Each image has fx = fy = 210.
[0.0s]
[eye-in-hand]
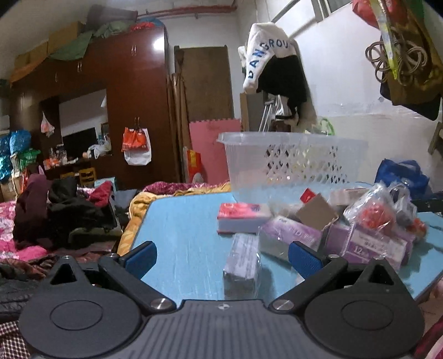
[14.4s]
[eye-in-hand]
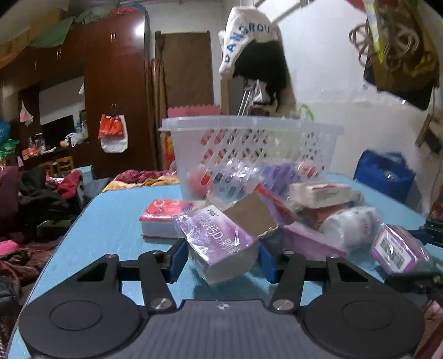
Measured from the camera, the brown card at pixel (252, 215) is 17.0 cm away.
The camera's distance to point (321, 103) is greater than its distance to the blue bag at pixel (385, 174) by 37.4 cm.
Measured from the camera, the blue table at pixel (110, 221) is 26.2 cm away.
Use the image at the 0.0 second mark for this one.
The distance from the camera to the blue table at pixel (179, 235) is 28.1 cm.
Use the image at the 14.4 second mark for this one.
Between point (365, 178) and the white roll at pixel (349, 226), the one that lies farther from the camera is point (365, 178).
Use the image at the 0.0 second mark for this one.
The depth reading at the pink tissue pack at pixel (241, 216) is 27.3 cm.
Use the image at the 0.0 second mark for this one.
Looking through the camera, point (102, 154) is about 224.5 cm away.
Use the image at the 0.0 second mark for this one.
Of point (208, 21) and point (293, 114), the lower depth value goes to point (293, 114).
